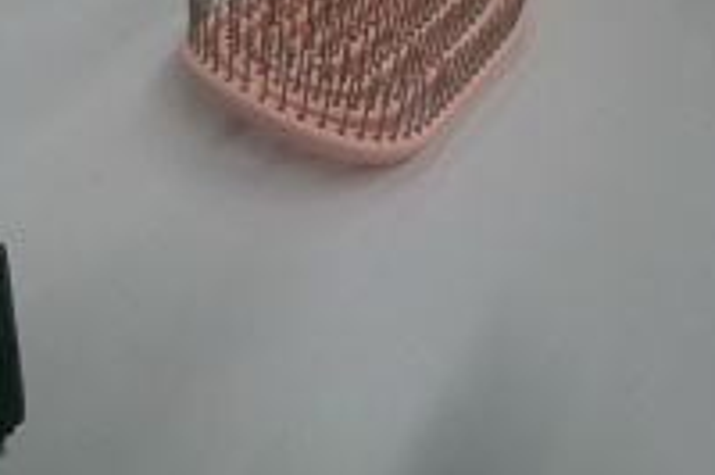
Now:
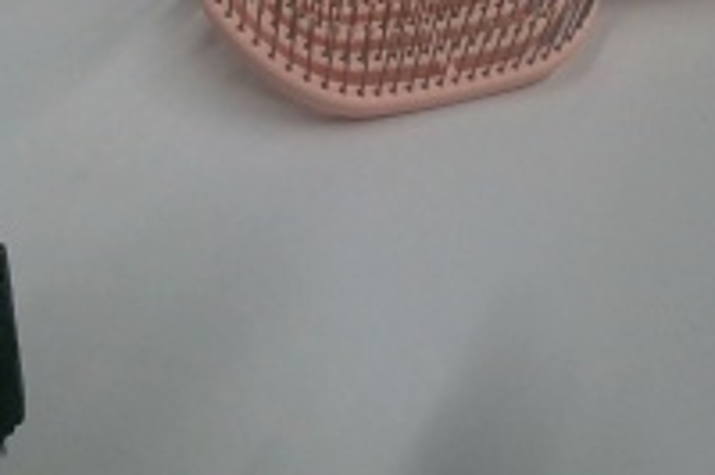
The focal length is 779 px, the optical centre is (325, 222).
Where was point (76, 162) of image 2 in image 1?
[88, 162]
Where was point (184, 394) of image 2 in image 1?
[192, 391]
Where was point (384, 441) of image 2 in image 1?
[389, 438]
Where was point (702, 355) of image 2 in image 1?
[704, 357]
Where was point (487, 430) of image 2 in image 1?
[492, 429]
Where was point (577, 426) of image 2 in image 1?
[580, 426]
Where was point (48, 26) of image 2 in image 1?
[60, 29]
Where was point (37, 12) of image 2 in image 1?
[49, 15]
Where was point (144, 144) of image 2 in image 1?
[154, 145]
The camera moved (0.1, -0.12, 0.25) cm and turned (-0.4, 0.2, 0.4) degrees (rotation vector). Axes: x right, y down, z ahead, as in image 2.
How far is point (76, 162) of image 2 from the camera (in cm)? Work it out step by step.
Same point in image 1: (88, 162)
Lens distortion: small
Corrected for the turn = (88, 162) rotated by (0.4, -0.2, -0.4) degrees = (84, 158)
Shift in x = 84 - 76 = 8 px, too small to triangulate
Depth by eye ≈ 18.6 cm
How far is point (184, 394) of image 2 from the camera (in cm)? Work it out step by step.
Same point in image 1: (192, 391)
Lens distortion: small
Corrected for the turn = (192, 391) rotated by (0.4, -0.2, -0.4) degrees = (191, 386)
Shift in y = 386 - 394 = -8 px, too small to triangulate
Depth by eye ≈ 15.3 cm
